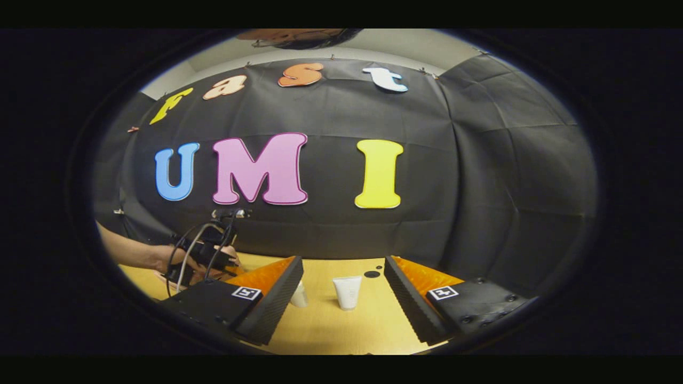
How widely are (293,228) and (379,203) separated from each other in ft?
1.051

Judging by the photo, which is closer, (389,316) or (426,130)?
(389,316)

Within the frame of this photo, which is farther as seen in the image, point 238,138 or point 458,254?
point 458,254

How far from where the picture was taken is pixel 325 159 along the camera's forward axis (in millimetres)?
504

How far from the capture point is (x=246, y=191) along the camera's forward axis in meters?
0.498

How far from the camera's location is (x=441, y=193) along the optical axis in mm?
571

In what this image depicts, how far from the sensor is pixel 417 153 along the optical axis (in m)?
0.525

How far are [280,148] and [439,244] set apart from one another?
31.65 inches

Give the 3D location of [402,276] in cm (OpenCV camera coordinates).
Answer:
(4.4, 5.9, 10.0)

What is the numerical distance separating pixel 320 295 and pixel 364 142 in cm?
56.8

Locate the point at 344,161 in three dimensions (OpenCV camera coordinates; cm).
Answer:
(1.0, -16.1, 51.1)

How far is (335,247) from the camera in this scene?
0.591m

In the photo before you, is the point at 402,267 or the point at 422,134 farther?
the point at 422,134

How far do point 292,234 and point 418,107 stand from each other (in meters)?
0.774

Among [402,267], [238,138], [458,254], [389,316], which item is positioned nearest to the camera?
[402,267]

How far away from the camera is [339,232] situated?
0.574 m

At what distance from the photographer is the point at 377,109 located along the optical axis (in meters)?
0.479

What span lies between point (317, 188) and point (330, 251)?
10.78 inches

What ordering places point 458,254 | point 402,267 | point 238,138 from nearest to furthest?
point 402,267
point 238,138
point 458,254

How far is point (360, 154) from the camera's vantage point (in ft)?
1.675

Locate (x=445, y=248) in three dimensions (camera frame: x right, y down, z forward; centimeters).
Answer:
(51.4, 24.3, 64.1)

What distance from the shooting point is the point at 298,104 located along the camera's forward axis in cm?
45.4

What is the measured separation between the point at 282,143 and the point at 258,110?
219mm
